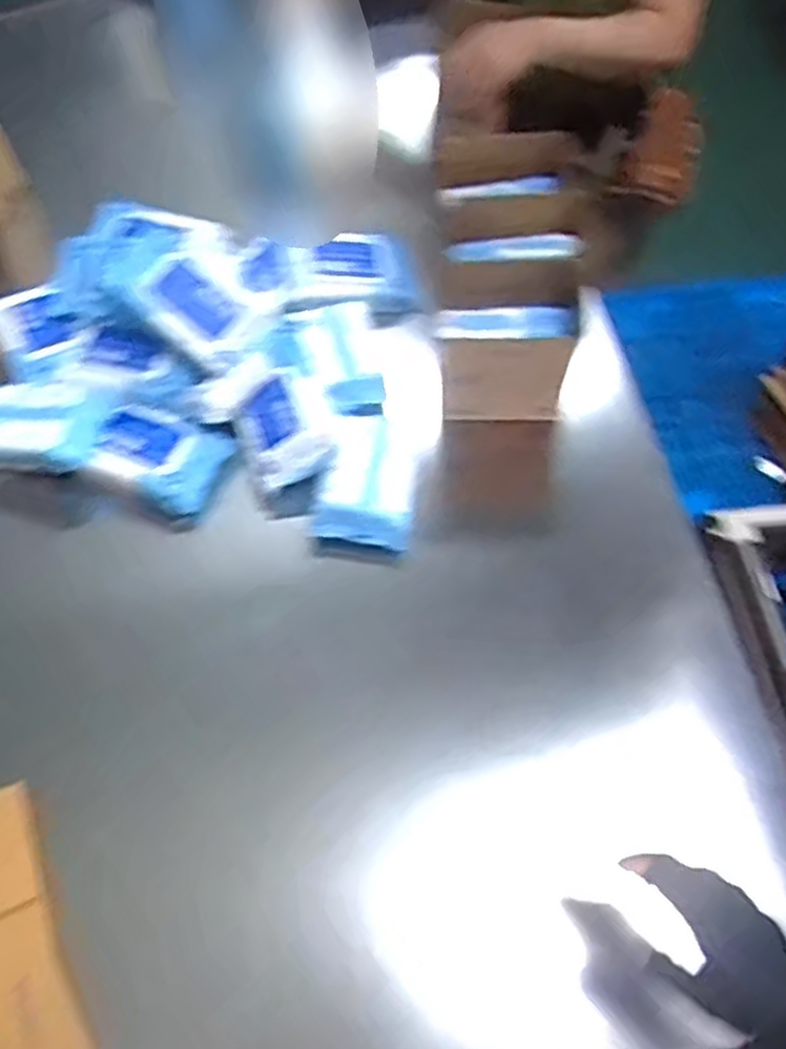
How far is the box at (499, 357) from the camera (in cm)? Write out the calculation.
Edge pixels: (435, 333), (578, 333)
Physical size ≈ 16.5 cm
Apparent size = 578 - 435 = 143 px
Focal length ≈ 770 px
Distance from the camera = focal length * physical size / apparent size = 770 * 16.5 / 143 = 88.8 cm
